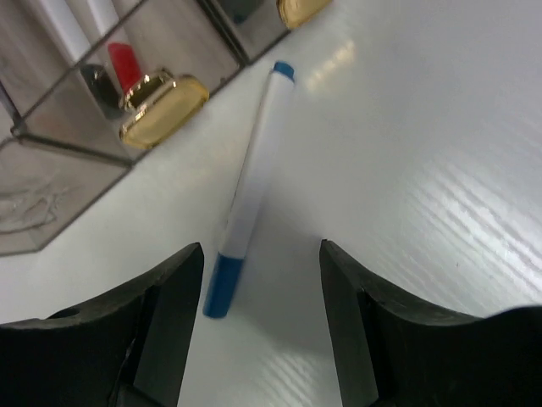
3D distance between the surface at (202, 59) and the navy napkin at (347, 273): can't see any navy napkin
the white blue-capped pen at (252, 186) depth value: 158 mm
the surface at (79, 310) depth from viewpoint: 77 mm
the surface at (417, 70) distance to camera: 147 mm
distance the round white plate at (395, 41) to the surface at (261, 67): no round white plate in this image
